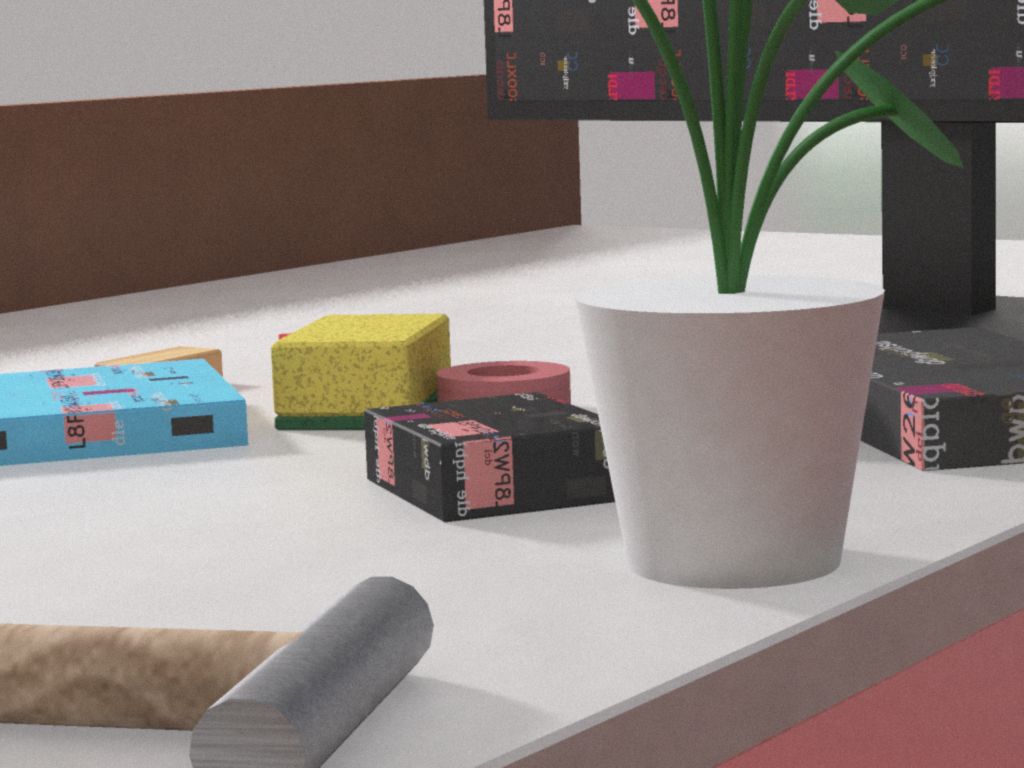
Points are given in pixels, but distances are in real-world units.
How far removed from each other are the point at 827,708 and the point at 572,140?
4.156ft

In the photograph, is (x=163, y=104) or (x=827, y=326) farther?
(x=163, y=104)

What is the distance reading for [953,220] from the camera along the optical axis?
46.88 inches

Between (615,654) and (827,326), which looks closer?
(615,654)

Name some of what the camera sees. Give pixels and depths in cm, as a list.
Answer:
- box (488, 456): 78.9 cm

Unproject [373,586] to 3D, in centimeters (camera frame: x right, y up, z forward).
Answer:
(-3.6, -5.3, 59.3)

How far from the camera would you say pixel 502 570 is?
716 millimetres

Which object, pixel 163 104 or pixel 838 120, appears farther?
pixel 163 104

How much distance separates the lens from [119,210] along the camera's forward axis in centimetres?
149.6

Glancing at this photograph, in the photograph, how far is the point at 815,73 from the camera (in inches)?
48.19

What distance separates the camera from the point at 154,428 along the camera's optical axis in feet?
3.063

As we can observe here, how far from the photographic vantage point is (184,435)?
36.91 inches

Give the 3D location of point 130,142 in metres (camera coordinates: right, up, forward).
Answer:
(-0.252, 0.159, 1.499)

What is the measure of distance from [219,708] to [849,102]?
2.578 feet

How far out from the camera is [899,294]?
122.0 centimetres

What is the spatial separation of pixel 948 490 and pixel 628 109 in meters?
0.548

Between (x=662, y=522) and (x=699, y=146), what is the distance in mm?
115

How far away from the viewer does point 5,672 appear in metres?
0.559
